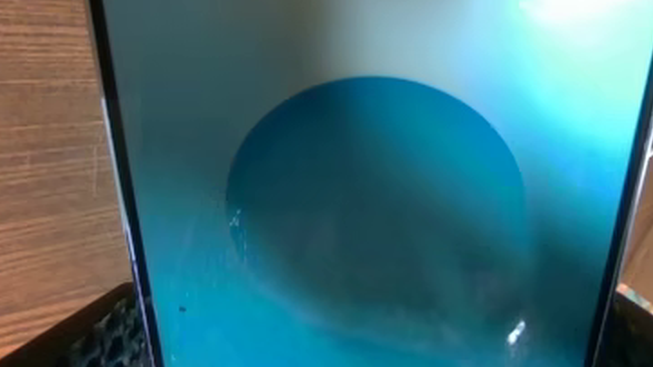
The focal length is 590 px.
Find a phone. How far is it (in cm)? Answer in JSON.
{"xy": [384, 13], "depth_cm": 6.8}
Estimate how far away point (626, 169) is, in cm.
7.5
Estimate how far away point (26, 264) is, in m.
0.19
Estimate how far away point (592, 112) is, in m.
0.07
